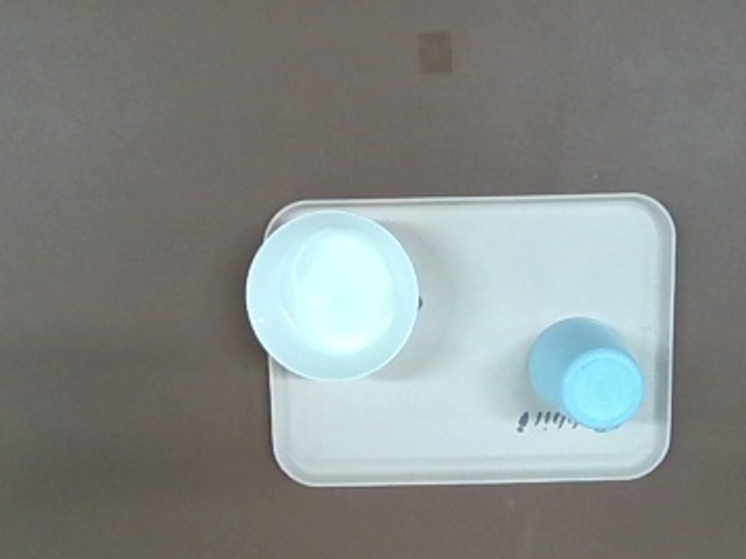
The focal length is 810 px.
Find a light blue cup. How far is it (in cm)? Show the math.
Location: (587, 375)
Endpoints: (554, 407), (621, 340)
Size in the image = √((621 - 554)² + (407 - 340)²) = 95 px
Actual size ≈ 6.5 cm
Distance = focal length · actual size / size in the image = 810 · 6.5 / 95 = 55.4 cm
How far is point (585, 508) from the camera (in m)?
0.632
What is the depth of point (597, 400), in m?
0.524
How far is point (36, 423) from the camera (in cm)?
62.6
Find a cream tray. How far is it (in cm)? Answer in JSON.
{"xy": [461, 448], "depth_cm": 62.5}
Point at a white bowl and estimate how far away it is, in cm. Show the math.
Location: (330, 297)
Endpoints: (247, 296), (419, 296)
Size in the image = 419 - 247 = 172 px
Actual size ≈ 12.1 cm
Distance = focal length · actual size / size in the image = 810 · 12.1 / 172 = 57.0 cm
